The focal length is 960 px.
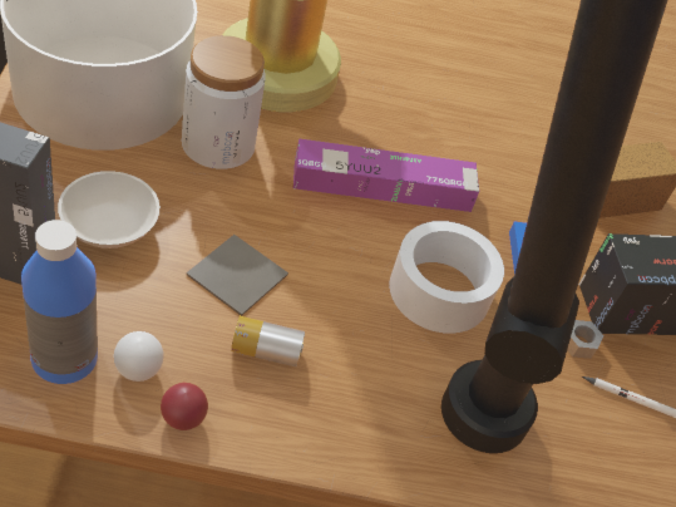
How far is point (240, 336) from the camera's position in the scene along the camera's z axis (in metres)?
0.847

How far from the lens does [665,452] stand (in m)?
0.883

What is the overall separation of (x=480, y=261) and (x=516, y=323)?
0.217 metres

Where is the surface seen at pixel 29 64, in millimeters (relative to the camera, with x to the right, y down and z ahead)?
(-306, -187, 938)

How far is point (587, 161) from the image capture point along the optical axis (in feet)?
2.029

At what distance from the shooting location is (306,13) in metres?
1.030

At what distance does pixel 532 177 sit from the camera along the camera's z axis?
3.593 feet

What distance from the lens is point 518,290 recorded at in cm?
72.6

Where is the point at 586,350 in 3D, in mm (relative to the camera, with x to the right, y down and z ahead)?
(236, 93, 928)

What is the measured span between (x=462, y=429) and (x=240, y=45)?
435mm

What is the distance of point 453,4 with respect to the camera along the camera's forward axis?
4.248ft

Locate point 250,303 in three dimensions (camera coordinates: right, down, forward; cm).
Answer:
(-8.3, 4.7, 90.5)

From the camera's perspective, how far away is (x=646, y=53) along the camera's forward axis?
0.567 m

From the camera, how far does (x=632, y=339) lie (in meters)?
0.964

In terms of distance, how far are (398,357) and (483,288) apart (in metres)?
0.103
